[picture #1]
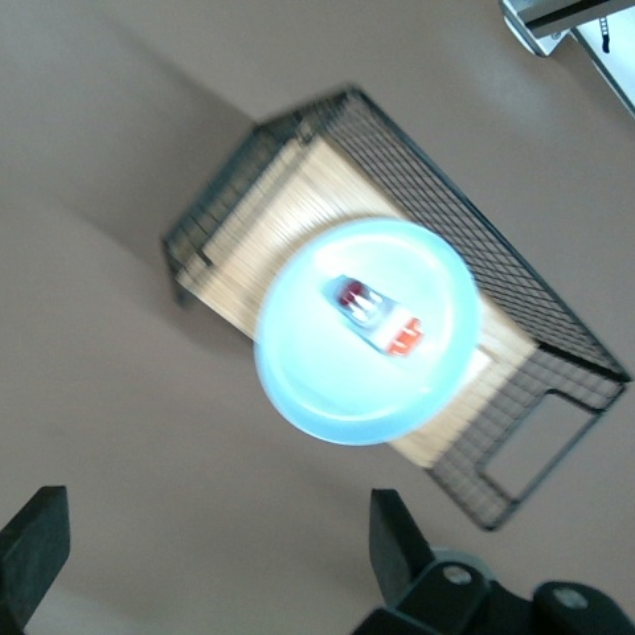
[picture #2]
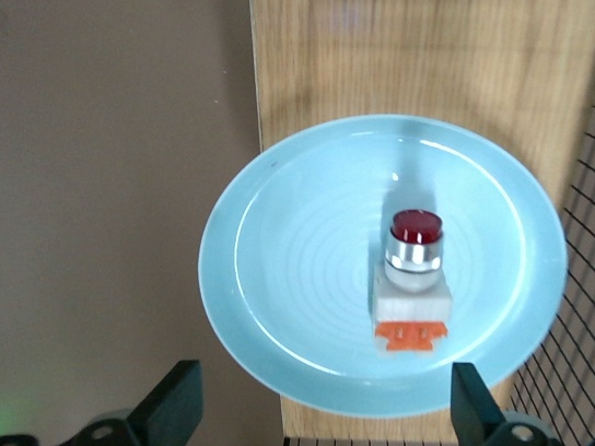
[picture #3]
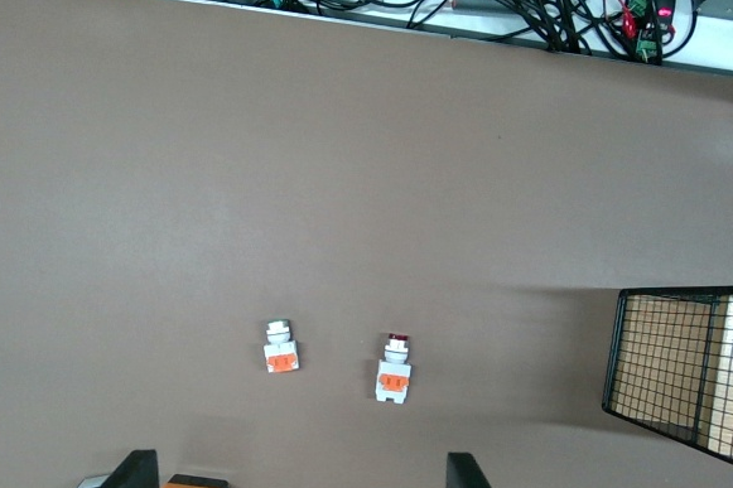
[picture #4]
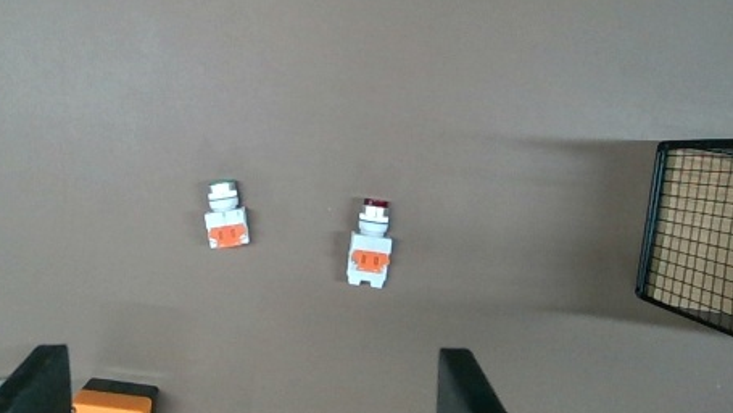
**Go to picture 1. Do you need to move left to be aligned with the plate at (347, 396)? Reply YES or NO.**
NO

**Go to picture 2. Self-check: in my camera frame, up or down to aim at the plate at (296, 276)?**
Up

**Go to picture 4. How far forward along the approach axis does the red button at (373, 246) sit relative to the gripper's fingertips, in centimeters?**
42cm

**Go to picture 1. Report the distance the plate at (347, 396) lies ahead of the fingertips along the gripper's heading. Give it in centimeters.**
27cm

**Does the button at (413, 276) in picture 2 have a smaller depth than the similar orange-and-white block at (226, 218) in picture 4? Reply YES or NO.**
YES

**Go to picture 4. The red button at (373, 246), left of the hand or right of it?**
Right

